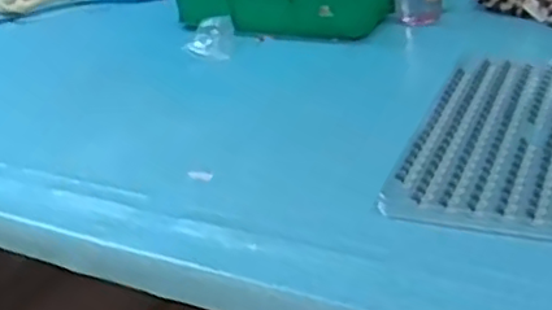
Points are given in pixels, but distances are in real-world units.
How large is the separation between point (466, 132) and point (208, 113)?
15.36 inches

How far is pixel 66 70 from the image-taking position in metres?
1.213

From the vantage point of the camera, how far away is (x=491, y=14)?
114.8cm

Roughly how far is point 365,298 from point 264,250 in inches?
4.54

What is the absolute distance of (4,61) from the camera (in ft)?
4.176

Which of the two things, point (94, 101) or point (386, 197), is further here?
point (94, 101)

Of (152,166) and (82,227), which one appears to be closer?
(82,227)

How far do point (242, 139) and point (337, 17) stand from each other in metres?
0.259

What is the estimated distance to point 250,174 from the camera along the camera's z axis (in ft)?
3.384

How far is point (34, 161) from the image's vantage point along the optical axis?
0.955 metres

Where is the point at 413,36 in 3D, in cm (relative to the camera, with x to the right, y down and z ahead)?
(21.8, -18.7, 114.8)

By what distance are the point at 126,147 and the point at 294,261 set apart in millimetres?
446

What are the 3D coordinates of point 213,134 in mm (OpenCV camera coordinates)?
(-88, -30, 1056)

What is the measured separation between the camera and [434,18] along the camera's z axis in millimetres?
1176

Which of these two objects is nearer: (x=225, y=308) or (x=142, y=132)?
(x=225, y=308)

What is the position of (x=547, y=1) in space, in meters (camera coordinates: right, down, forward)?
(0.417, -0.235, 1.100)

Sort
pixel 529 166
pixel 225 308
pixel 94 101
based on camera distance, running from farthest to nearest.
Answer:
pixel 94 101 → pixel 529 166 → pixel 225 308

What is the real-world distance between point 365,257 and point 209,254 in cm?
15.0

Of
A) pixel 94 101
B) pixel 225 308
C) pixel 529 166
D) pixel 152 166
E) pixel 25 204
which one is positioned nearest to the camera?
pixel 225 308

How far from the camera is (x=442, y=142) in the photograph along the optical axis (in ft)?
2.749

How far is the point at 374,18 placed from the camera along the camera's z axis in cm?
117.6

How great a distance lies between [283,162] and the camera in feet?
3.428

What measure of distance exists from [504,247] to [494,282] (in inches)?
2.12
